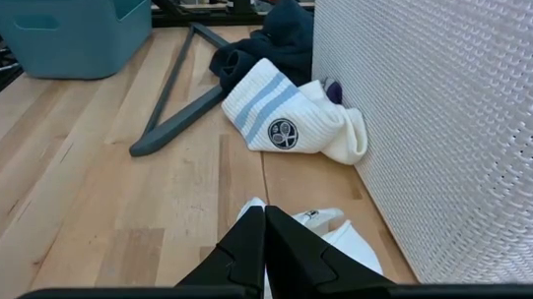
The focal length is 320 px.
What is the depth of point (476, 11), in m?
0.144
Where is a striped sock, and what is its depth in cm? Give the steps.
Position in the image: (293, 118)
Edges: (283, 152), (313, 81)
Size in pixels = sqrt((313 - 283)^2 + (152 - 81)^2) = 77 px
Real size: about 8.2 cm
Distance = focal length * real size / size in pixels = 320 * 8.2 / 77 = 34.1 cm
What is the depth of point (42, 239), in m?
0.264
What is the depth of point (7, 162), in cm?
34.0
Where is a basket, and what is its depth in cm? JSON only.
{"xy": [438, 131], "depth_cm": 18.4}
